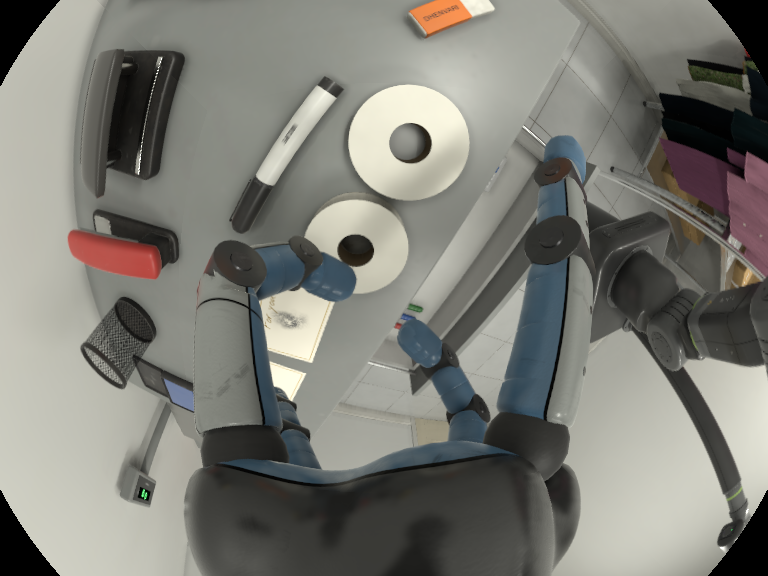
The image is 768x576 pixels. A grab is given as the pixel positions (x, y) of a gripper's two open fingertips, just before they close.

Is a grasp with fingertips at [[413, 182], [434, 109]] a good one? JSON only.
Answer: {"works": false, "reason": "too_narrow"}

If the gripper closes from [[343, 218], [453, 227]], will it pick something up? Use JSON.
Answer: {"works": false, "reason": "misses"}

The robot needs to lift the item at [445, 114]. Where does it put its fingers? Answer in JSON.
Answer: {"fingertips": [[406, 202], [441, 89]]}

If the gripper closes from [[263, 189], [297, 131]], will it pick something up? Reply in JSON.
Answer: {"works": false, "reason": "too_narrow"}

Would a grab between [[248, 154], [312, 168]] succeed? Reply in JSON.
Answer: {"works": true}

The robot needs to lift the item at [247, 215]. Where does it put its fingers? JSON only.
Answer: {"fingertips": [[261, 145], [300, 173]]}

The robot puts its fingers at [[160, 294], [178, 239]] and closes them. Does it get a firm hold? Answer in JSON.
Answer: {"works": false, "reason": "slips"}

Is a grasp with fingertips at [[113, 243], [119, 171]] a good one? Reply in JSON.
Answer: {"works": false, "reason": "finger_hits_object"}

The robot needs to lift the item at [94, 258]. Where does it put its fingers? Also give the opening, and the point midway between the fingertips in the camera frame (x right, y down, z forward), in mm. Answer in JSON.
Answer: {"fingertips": [[114, 208], [128, 277]], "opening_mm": 80, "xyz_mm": [-263, -43, 163]}

